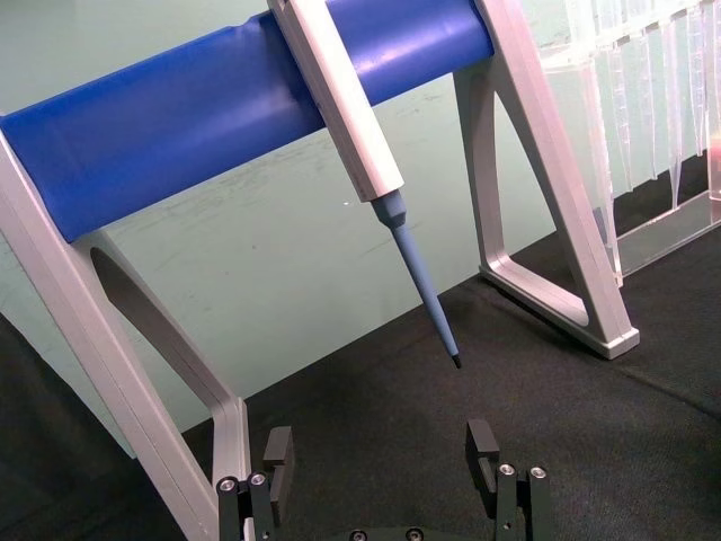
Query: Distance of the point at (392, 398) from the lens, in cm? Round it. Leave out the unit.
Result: 33
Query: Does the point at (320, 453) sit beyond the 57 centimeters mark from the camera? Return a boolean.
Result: False
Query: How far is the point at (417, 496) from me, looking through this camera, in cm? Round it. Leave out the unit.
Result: 25
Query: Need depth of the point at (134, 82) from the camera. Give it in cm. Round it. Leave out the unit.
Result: 23
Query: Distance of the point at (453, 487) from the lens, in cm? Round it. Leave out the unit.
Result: 25
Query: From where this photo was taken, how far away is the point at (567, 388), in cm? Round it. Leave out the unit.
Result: 28
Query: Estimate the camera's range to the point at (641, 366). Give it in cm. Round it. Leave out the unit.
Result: 27
